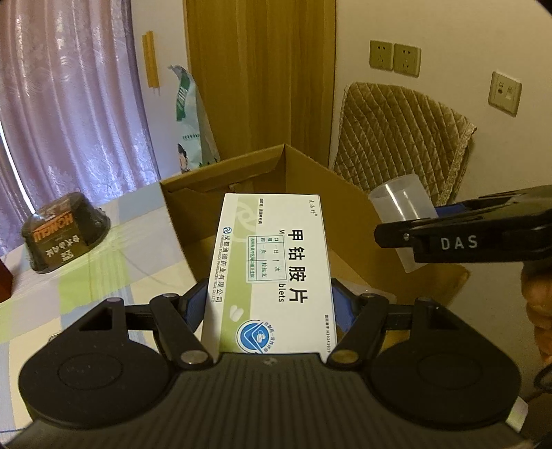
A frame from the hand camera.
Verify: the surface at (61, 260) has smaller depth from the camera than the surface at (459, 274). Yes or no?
No.
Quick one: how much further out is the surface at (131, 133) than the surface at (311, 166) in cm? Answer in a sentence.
The depth gap between the surface at (311, 166) and the farther surface at (131, 133) is 80.2 centimeters.
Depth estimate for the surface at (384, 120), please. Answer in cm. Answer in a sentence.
In camera coordinates, the surface at (384, 120) has a depth of 63.6 centimeters.
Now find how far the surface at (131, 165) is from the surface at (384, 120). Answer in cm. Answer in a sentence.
The surface at (131, 165) lies at a distance from the surface at (384, 120) of about 125.0 centimeters.
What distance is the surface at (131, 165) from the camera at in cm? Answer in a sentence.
The distance between the lens and the surface at (131, 165) is 125.6 centimeters.
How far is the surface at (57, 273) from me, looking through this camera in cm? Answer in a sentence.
The distance between the lens and the surface at (57, 273) is 35.3 centimeters.
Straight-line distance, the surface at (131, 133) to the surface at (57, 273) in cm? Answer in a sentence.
Taking depth into account, the surface at (131, 133) and the surface at (57, 273) are 103.9 centimeters apart.
